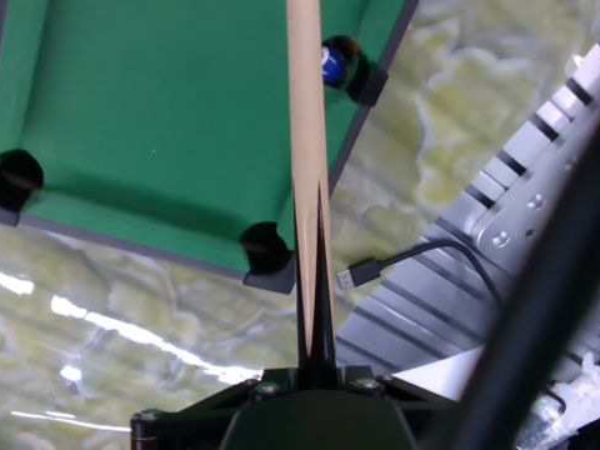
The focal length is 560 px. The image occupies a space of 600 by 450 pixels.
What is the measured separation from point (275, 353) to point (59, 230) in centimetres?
26.0

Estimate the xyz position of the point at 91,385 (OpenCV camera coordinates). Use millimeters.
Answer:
(-202, 156, 557)

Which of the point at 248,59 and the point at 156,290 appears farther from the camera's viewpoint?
the point at 156,290

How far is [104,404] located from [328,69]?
0.402 m

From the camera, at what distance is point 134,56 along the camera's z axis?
1.187 ft

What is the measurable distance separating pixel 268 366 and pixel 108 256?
19.8 cm

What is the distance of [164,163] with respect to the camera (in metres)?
0.397

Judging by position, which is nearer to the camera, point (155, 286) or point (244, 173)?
point (244, 173)

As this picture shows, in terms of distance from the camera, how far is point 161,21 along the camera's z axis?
35.5cm

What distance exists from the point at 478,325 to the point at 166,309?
1.058 ft

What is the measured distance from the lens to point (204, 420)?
13.2cm

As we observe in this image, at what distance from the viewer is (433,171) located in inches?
19.50

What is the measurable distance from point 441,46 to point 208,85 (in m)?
0.190

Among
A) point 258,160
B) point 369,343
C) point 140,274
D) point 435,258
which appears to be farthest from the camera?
point 369,343

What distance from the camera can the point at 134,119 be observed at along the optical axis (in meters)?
0.380

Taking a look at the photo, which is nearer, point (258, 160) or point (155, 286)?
point (258, 160)

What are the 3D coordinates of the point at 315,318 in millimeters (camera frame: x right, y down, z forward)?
(4, 27, 162)

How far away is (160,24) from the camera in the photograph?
13.99 inches

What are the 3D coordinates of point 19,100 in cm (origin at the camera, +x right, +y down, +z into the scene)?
(-16.9, -7.5, 34.9)

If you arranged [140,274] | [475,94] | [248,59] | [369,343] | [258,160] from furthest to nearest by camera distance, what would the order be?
[369,343] → [140,274] → [475,94] → [258,160] → [248,59]

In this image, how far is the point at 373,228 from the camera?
1.690 feet

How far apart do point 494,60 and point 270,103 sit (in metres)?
0.195

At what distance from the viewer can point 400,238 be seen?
1.723ft
